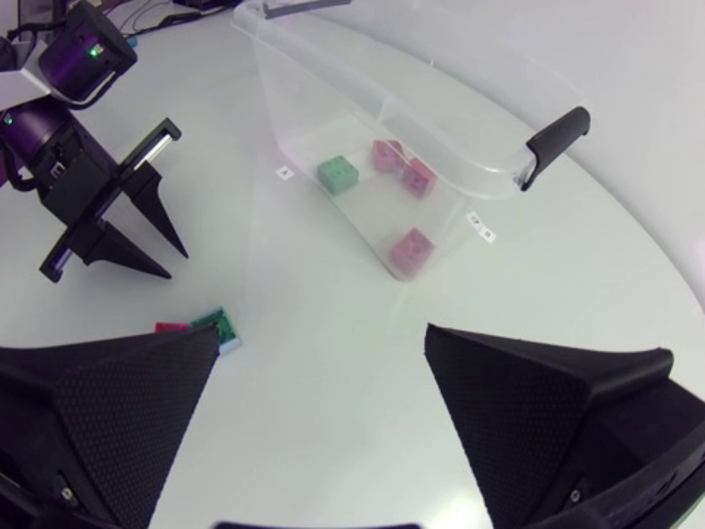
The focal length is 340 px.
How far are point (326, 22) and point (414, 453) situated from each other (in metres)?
0.427

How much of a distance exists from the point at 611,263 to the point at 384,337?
1.086 feet

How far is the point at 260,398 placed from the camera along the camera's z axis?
0.245m

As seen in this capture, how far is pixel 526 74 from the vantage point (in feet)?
0.759

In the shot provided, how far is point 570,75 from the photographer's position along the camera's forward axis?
36.1 centimetres

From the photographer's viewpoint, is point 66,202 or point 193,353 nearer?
point 193,353

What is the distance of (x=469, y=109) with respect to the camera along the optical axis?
0.991ft

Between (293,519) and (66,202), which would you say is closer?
(66,202)

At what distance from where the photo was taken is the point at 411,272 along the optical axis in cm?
28.4

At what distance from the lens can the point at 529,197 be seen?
38.0cm

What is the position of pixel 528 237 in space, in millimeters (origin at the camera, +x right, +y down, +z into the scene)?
(204, -29, 349)

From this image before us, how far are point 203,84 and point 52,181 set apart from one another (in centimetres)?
38.4

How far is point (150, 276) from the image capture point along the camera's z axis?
11.12 inches

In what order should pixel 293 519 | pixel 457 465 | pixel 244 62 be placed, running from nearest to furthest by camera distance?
pixel 293 519 < pixel 457 465 < pixel 244 62

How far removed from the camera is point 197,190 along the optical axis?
336 mm

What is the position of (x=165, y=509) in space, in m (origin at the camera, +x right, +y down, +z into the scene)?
(-0.146, 0.204, 0.185)

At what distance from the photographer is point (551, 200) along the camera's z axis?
38.3 centimetres

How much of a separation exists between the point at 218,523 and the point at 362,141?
1.020ft

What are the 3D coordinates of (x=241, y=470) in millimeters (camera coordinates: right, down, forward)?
(-82, 163, 214)

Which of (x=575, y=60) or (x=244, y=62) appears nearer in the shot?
(x=575, y=60)

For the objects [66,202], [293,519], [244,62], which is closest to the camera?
[66,202]

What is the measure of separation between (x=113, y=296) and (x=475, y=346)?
325mm

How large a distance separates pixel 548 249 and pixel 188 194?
416 millimetres
